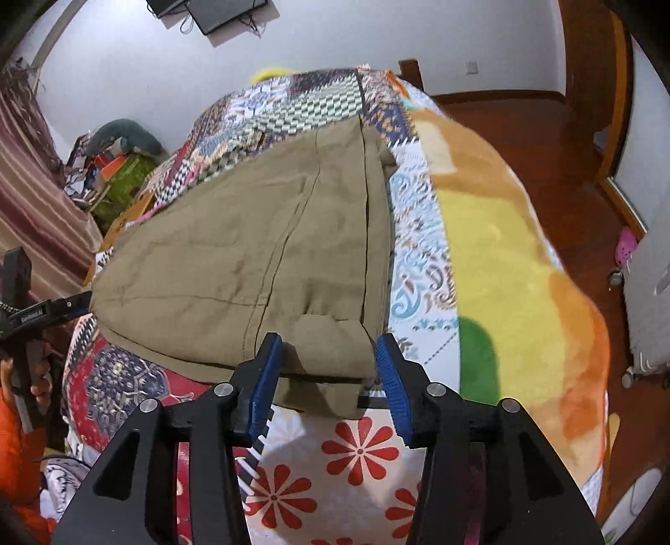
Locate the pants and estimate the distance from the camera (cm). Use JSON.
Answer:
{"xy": [260, 256], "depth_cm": 18.2}

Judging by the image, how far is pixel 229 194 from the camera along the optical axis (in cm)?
26.2

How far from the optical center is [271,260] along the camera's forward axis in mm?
178

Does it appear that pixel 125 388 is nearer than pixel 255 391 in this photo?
No

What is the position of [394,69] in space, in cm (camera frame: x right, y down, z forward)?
(40.4, -124.4, 113.4)

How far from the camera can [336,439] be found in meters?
0.11

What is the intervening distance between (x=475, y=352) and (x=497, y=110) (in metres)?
1.79

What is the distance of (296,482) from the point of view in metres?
0.10

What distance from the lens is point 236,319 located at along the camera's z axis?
0.481ft

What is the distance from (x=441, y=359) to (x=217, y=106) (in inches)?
34.67

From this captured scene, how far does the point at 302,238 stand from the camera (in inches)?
7.42

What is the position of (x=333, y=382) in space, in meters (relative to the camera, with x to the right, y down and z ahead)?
(0.004, 0.055, 0.128)

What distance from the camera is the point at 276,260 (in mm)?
177

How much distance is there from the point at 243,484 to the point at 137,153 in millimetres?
1987

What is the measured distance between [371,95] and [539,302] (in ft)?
1.36

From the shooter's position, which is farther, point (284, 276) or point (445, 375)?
point (284, 276)

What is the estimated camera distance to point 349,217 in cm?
19.7
